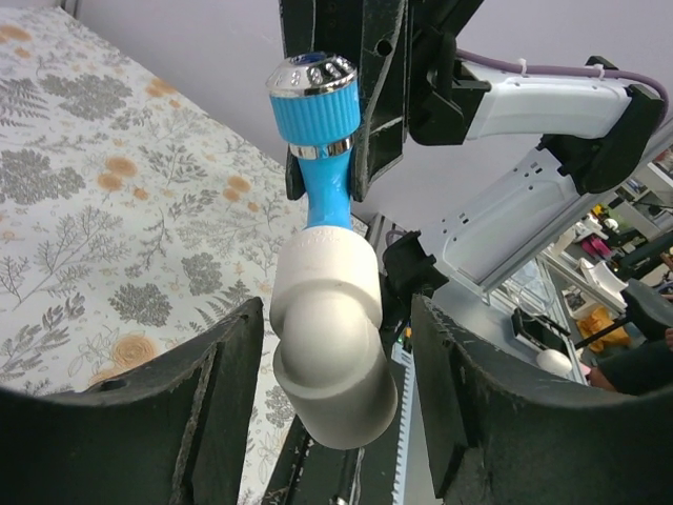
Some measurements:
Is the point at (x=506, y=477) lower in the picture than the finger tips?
Yes.
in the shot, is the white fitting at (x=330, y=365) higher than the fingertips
No.
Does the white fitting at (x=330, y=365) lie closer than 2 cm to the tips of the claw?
No.
